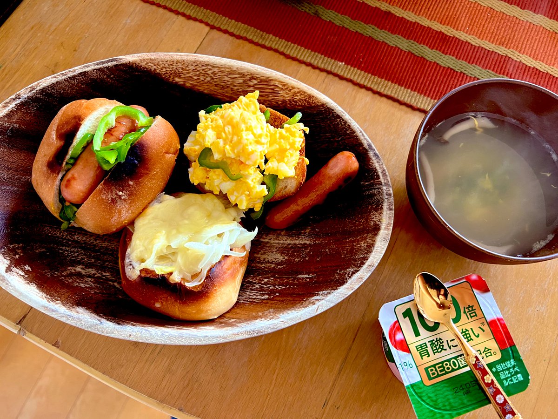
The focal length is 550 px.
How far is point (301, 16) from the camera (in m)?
0.448
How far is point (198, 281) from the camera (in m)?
0.339
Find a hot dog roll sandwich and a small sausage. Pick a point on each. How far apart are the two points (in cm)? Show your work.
Hot dog roll sandwich: at (102, 163), depth ≈ 33.7 cm
Small sausage: at (89, 163), depth ≈ 34.4 cm
Gap across the image ≈ 1.1 cm
Depth gap = 34.4 - 33.7 = 0.7 cm
Distance = √(gap across the image² + depth gap²) = √(1.1² + 0.7²) = 1.3 cm
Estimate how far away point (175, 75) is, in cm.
37.1
